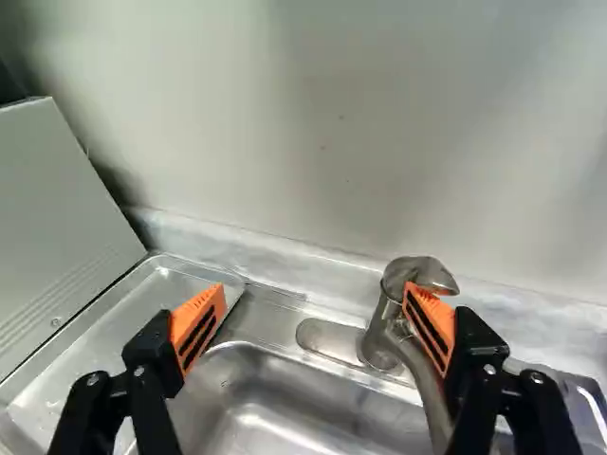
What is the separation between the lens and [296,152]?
297mm

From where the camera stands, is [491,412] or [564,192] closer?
[491,412]

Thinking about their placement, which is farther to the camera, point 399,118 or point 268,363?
point 268,363

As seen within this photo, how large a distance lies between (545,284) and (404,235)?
0.203 metres

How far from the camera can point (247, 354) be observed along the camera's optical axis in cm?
35.8

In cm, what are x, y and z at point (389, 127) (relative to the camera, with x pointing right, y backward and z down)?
(8.5, -24.7, -12.1)

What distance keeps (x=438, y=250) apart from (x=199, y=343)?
31.6 centimetres

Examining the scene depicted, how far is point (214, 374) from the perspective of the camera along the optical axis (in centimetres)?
35.7

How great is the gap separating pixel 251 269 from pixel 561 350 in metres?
0.518

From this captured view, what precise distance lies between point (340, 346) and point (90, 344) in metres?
0.400

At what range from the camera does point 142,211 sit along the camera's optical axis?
18.38 inches

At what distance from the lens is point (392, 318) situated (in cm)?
24.7

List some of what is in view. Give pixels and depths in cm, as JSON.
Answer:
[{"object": "faucet", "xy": [383, 328], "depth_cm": 25.5}]

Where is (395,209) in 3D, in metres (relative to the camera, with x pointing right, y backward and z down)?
(0.112, -0.304, -0.038)

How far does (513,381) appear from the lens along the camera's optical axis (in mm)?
100

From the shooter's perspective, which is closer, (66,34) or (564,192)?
(564,192)

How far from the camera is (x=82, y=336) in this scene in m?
0.360

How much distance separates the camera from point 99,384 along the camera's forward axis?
0.317 ft
